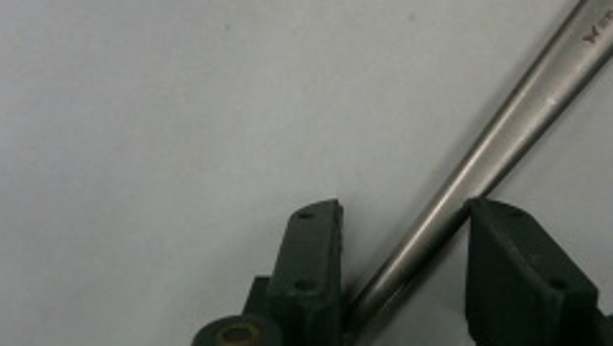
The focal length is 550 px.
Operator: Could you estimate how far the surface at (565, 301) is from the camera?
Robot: 0.065 m.
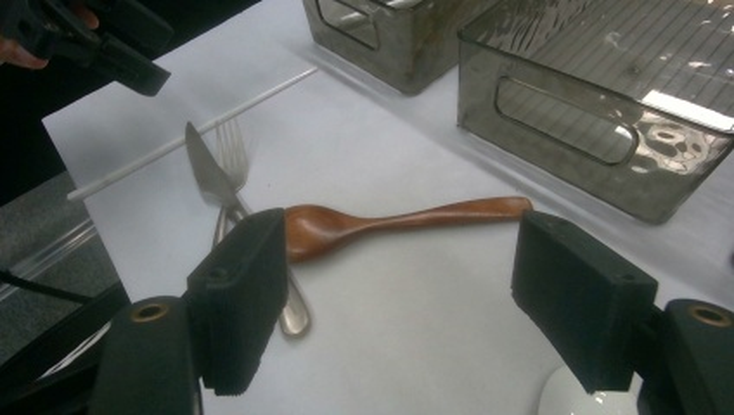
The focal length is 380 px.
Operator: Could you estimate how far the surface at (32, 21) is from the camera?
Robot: 0.208 m.
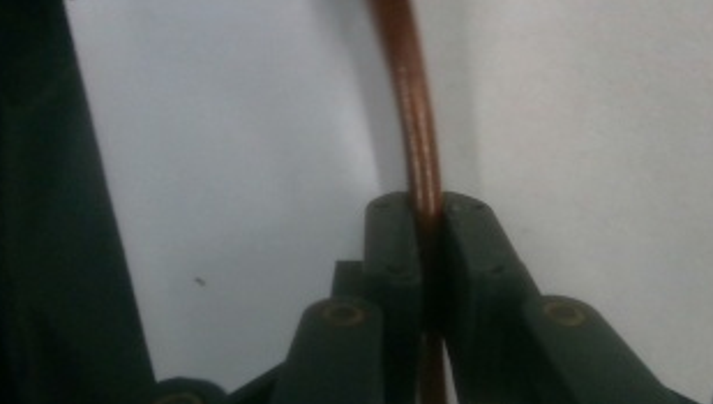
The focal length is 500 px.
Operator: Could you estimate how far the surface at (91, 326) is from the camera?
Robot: 0.162 m.
